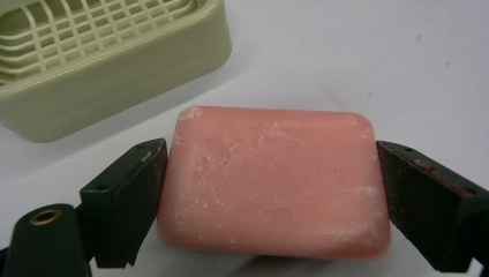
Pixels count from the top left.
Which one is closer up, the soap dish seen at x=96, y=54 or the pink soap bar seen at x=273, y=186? The pink soap bar sits closer.
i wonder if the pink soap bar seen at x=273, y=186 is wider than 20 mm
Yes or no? yes
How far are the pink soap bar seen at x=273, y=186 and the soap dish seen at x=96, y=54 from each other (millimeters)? Somewhere around 92 mm.
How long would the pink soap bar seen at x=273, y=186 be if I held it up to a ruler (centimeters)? It's 6.9 cm long.
